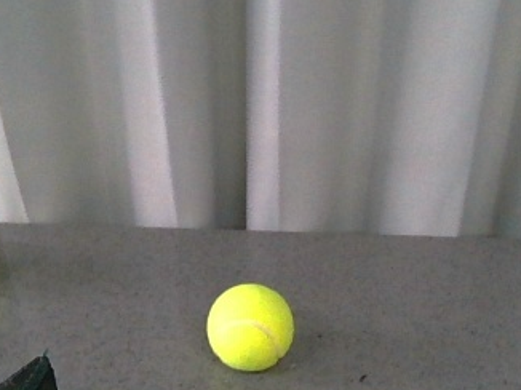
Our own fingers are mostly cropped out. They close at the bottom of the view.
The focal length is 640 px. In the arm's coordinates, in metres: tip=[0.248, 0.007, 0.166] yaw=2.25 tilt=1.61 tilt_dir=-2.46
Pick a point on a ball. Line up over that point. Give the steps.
Ball: pixel (250, 325)
Where the gripper would land: below the picture
Gap right in the picture ≈ -0.023 m
Gap up in the picture ≈ 0.315 m
Picture right, in the arm's axes = (cos(yaw), sin(yaw)) = (cos(2.25), sin(2.25)) = (-0.628, 0.778)
Picture up, in the arm's axes = (-sin(yaw), cos(yaw)) = (-0.778, -0.628)
Move = gap right × picture right + gap up × picture up = -0.023 × (-0.628, 0.778) + 0.315 × (-0.778, -0.628) = (-0.231, -0.216) m
Goal = tip + move = (0.248, 0.007) + (-0.231, -0.216) = (0.017, -0.209) m
Length of the move = √((-0.231)² + (-0.216)²) = 0.316 m
Already lined up (within 0.02 m)? 0.316 ≥ 0.02, so no
